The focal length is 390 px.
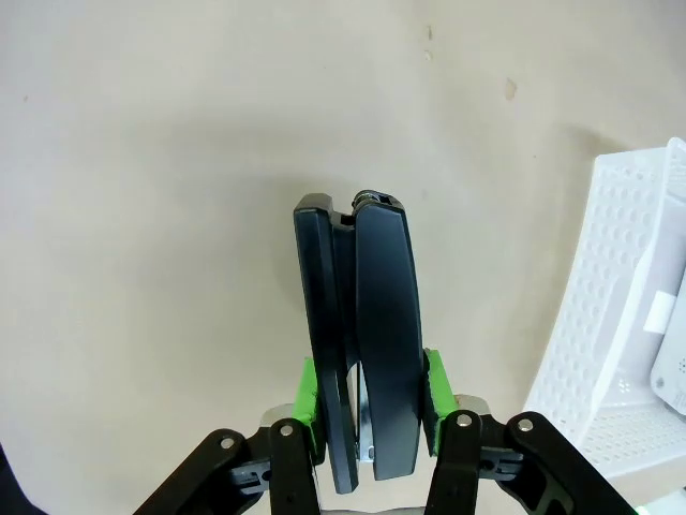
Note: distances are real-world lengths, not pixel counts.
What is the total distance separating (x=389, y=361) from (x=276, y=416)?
0.04 metres

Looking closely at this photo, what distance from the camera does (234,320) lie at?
0.20 meters

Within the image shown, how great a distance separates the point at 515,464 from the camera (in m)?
0.09

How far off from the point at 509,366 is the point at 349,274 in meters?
0.17

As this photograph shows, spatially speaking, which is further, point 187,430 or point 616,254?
point 187,430

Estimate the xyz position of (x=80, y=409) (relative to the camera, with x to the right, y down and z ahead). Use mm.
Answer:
(-181, 100, 212)

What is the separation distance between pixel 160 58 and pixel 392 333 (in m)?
0.18

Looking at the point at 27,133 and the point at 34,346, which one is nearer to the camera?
the point at 27,133

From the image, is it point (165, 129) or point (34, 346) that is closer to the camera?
point (165, 129)

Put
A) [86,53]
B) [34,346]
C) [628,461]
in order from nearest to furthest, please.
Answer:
[86,53], [34,346], [628,461]

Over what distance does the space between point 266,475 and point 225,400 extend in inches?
5.31

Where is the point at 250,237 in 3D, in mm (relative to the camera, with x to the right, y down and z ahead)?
(-47, -13, 195)

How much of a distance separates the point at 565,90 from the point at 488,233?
10.2 centimetres

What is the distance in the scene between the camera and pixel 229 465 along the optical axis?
89mm

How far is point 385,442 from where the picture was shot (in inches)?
5.14

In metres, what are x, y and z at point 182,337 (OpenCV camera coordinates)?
(-0.091, 0.042, 0.205)

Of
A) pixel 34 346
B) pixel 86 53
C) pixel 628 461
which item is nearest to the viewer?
pixel 86 53

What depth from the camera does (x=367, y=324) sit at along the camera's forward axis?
0.12 metres

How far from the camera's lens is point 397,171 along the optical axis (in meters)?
0.19

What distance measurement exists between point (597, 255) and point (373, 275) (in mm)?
165

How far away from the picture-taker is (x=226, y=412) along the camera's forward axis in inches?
8.63

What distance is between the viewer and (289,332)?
0.688 ft

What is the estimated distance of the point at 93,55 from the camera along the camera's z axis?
161mm
